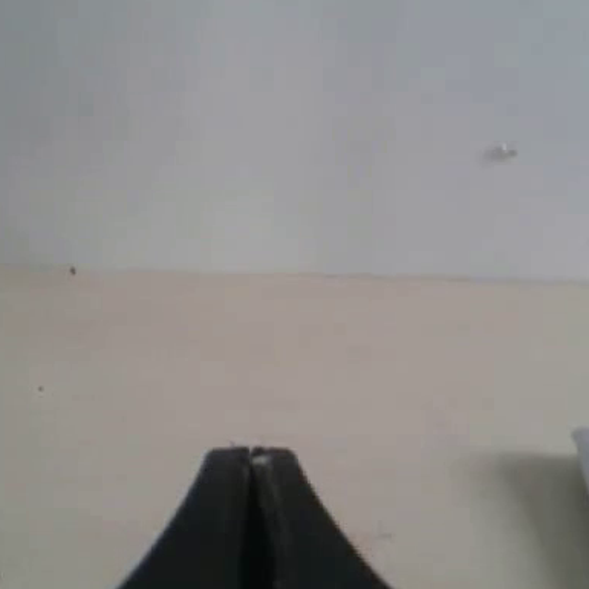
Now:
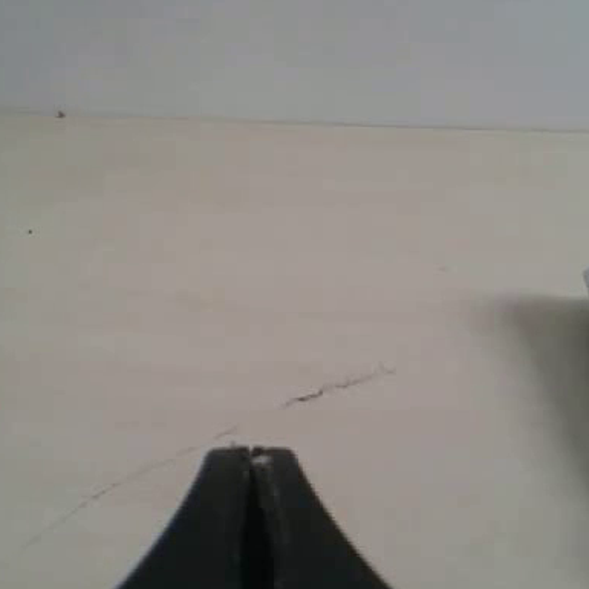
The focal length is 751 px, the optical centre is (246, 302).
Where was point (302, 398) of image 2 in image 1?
hidden
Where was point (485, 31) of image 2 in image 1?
[467, 196]
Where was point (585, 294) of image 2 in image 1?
[575, 454]
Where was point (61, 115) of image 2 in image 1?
[73, 271]
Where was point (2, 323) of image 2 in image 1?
[11, 485]
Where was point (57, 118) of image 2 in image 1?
[69, 274]
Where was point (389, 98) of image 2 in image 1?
[380, 255]
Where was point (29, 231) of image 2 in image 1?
[40, 389]
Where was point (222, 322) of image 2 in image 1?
hidden
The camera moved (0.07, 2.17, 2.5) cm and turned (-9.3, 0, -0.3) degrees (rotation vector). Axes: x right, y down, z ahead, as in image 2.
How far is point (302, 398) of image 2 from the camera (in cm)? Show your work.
In image 1: hidden, so can't triangulate
Depth by eye ≈ 37.9 cm
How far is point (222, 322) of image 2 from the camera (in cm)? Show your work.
In image 1: hidden, so can't triangulate
Depth by eye ≈ 42.9 cm
